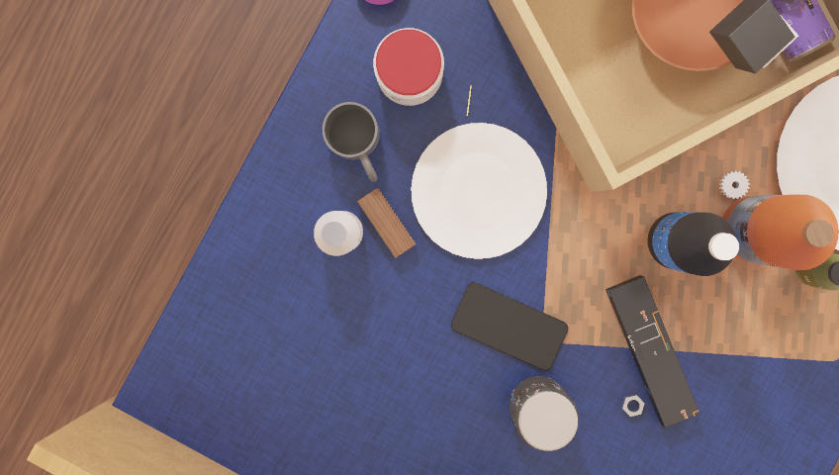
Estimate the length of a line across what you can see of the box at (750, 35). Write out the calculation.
Actual span ≈ 8.0 cm
Edges: (727, 57), (777, 11)
Span in pixels = sqrt((777 - 727)^2 + (57 - 11)^2) = 68 px
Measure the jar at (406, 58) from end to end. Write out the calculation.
Actual span ≈ 9.5 cm
Edges: (397, 30), (421, 102)
Span in pixels = sqrt((421 - 397)^2 + (102 - 30)^2) = 76 px
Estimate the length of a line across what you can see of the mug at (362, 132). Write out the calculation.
Actual span ≈ 6.8 cm
Edges: (343, 158), (374, 117)
Span in pixels = sqrt((374 - 343)^2 + (158 - 117)^2) = 51 px
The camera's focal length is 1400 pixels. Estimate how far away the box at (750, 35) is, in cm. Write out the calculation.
Distance = focal length * actual span / span in pixels = 1400 * 8.0 / 68 = 164.7 cm
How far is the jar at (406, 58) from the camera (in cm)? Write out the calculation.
Distance = focal length * actual span / span in pixels = 1400 * 9.5 / 76 = 175.0 cm
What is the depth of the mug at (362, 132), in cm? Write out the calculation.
Distance = focal length * actual span / span in pixels = 1400 * 6.8 / 51 = 186.7 cm
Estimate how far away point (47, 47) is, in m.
2.658
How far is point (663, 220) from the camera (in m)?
1.799
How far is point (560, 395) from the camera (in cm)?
170.9
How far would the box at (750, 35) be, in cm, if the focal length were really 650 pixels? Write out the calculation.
Distance = focal length * actual span / span in pixels = 650 * 8.0 / 68 = 76.5 cm
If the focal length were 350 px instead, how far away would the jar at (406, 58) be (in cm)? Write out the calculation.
Distance = focal length * actual span / span in pixels = 350 * 9.5 / 76 = 43.8 cm
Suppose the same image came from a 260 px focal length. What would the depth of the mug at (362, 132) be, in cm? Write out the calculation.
Distance = focal length * actual span / span in pixels = 260 * 6.8 / 51 = 34.7 cm
